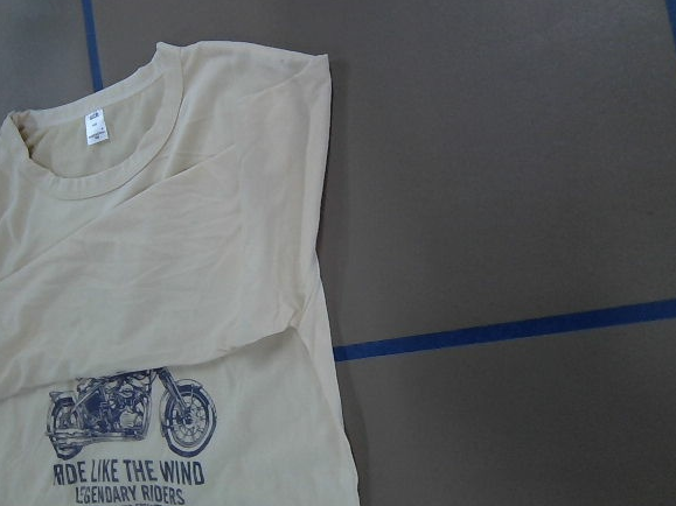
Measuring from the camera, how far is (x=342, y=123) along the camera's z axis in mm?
358

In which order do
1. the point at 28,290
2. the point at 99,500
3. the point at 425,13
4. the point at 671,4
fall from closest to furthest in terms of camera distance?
the point at 671,4, the point at 425,13, the point at 99,500, the point at 28,290

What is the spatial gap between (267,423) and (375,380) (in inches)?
3.26

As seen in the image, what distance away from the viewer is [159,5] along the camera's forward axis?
41.3cm

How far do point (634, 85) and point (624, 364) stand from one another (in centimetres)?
15.3

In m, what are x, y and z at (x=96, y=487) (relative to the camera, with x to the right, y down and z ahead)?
(-0.191, 0.186, 0.426)

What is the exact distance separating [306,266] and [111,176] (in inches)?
7.48

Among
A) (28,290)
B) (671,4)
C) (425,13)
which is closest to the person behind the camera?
(671,4)

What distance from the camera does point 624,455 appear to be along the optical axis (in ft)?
0.975

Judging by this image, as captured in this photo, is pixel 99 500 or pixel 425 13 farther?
pixel 99 500

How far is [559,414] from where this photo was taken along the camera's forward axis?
12.17 inches

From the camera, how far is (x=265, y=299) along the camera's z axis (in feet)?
1.145

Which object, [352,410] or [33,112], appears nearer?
[352,410]

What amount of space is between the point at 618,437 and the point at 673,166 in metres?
0.150

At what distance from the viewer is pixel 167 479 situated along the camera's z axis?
15.71 inches

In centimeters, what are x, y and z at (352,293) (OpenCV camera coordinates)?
(0.9, 2.6, 35.5)

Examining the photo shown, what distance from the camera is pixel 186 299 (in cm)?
39.7

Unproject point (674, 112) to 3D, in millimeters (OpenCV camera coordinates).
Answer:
(180, -75, 289)

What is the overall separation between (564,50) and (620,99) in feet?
0.138

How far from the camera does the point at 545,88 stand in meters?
0.312

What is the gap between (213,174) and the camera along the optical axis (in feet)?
1.287

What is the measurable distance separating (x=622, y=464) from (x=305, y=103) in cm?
28.7

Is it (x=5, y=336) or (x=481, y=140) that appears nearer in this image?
(x=481, y=140)
